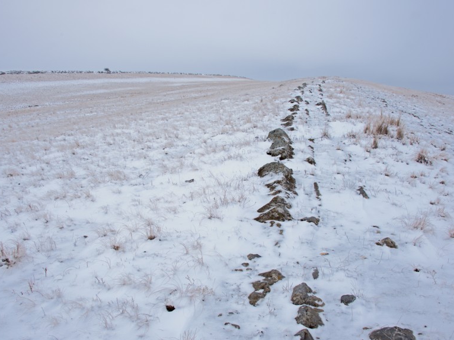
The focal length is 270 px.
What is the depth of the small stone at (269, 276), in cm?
342.8
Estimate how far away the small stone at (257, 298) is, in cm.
315.8
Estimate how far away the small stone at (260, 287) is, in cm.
330.7
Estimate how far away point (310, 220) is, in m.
4.531
